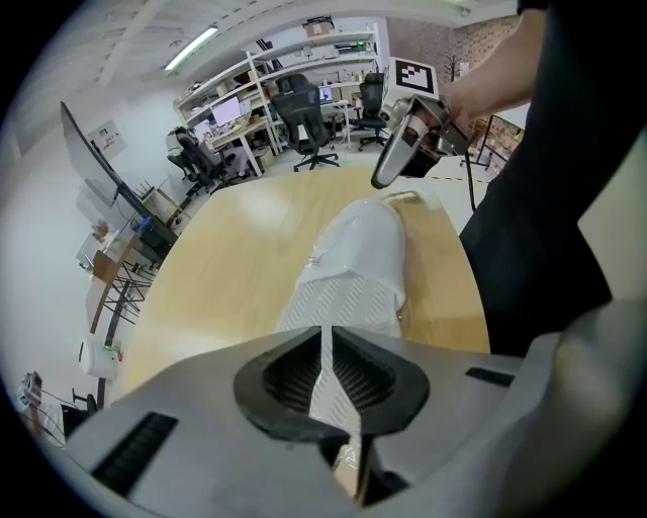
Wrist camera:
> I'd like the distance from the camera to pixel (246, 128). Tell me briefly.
The camera is 169.2 centimetres from pixel (246, 128).
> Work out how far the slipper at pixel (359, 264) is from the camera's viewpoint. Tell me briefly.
15.3 centimetres.
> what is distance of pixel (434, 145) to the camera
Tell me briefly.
The depth is 17.1 centimetres.
